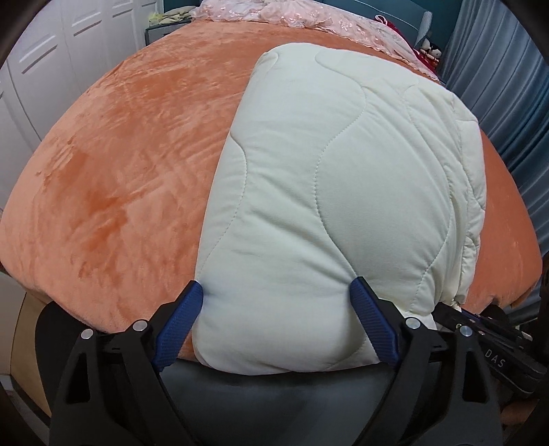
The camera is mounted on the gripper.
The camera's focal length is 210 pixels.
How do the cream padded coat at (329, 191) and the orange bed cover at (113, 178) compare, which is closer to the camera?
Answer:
Weighing the cream padded coat at (329, 191) against the orange bed cover at (113, 178) for camera distance, the nearer is the cream padded coat.
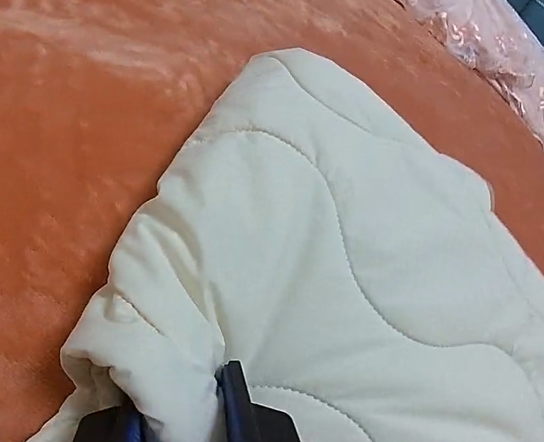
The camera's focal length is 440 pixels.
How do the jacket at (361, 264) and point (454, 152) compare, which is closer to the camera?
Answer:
Weighing the jacket at (361, 264) against point (454, 152) for camera distance, the nearer is the jacket at (361, 264).
